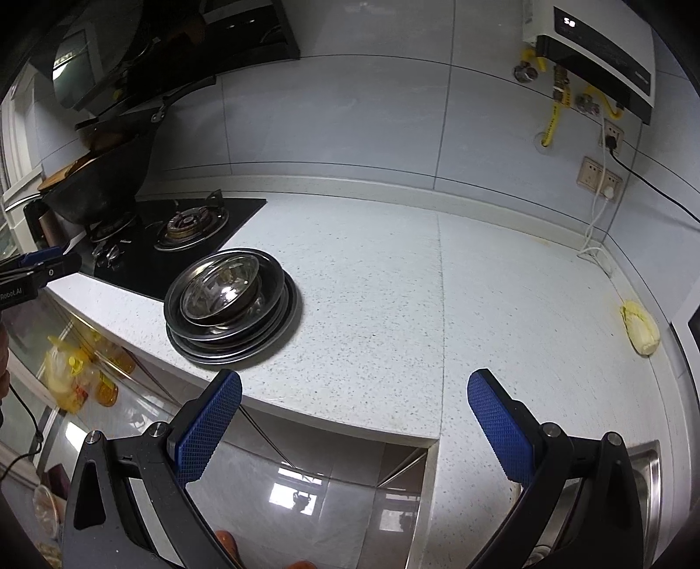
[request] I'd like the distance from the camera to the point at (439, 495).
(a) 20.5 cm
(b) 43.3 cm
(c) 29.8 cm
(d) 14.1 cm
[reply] a
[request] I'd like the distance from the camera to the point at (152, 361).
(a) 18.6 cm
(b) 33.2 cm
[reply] b
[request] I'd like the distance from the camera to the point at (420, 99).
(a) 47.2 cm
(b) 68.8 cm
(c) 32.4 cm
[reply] a
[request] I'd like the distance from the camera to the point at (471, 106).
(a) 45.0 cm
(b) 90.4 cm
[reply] a
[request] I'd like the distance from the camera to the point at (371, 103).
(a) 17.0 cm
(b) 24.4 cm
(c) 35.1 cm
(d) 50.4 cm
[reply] d
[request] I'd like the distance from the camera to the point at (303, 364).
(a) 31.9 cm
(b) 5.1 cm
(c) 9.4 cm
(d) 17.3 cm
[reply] a
